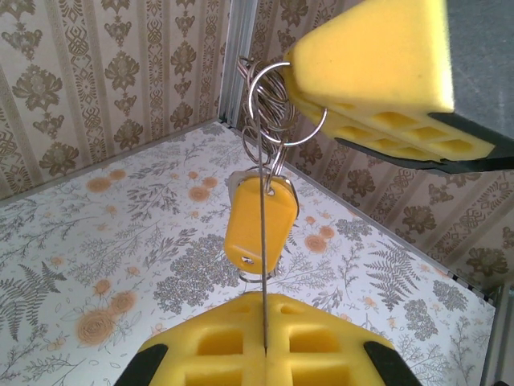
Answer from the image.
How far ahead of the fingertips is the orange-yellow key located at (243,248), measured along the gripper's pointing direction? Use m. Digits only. 0.032
